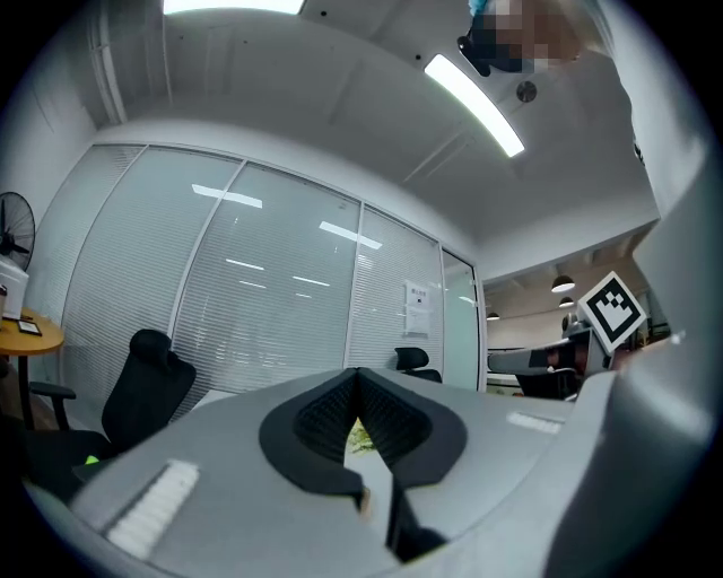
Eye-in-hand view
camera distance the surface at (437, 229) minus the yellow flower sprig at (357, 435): 1643 mm.
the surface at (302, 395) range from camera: 73 mm.
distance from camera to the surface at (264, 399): 67 mm.
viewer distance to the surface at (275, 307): 981 mm.
